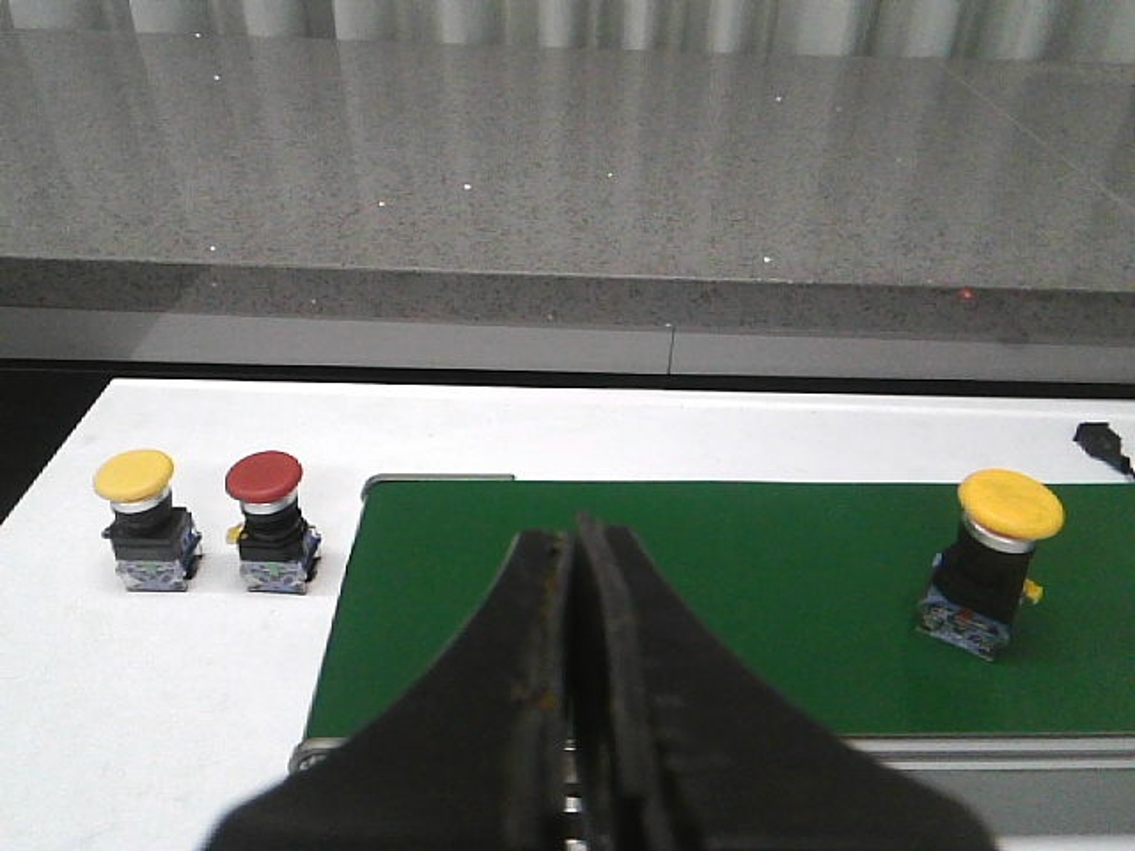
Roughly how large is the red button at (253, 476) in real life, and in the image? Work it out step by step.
Actual size ~ 3.6 cm
Edge pixels: (227, 476), (300, 476)
Size in pixels = 300 - 227 = 73 px
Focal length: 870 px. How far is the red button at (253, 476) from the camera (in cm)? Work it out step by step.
Distance = focal length * actual size / size in pixels = 870 * 3.6 / 73 = 42.9 cm
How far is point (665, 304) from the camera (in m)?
0.607
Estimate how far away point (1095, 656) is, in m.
0.370
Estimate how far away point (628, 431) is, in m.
0.610
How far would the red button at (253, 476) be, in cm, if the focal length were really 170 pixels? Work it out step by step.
Distance = focal length * actual size / size in pixels = 170 * 3.6 / 73 = 8.4 cm
